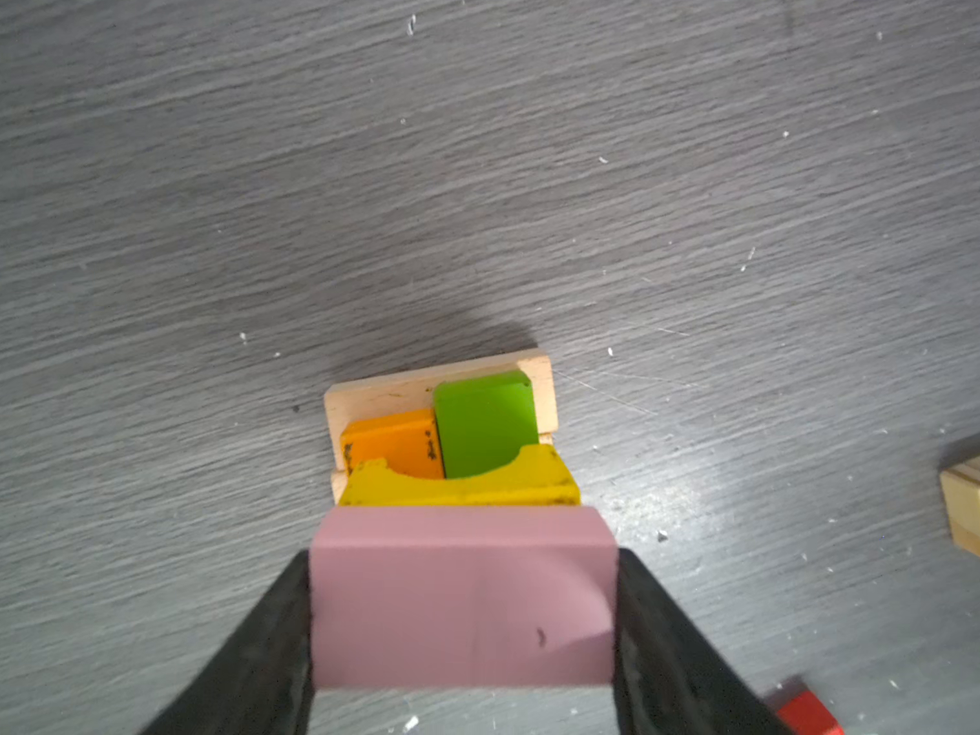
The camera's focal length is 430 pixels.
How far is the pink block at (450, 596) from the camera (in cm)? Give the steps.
True size ≈ 5.6 cm
Opposite edges: (311, 597), (615, 595)
Size in the image = √((615 − 311)² + (597 − 595)²) = 304 px
Distance from the camera = focal length × true size ÷ size in the image = 430 × 5.6 ÷ 304 = 7.9 cm
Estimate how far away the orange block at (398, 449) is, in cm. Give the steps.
True size ≈ 2.8 cm
Opposite edges: (344, 460), (439, 442)
Size in the image = √((439 − 344)² + (460 − 442)²) = 97 px
Distance from the camera = focal length × true size ÷ size in the image = 430 × 2.8 ÷ 97 = 12.4 cm
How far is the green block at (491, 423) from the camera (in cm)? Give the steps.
True size ≈ 2.9 cm
Opposite edges: (439, 432), (535, 416)
Size in the image = √((535 − 439)² + (432 − 416)²) = 97 px
Distance from the camera = focal length × true size ÷ size in the image = 430 × 2.9 ÷ 97 = 12.9 cm
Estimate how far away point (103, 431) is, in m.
0.149
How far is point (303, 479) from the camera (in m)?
0.155
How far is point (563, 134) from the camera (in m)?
0.147
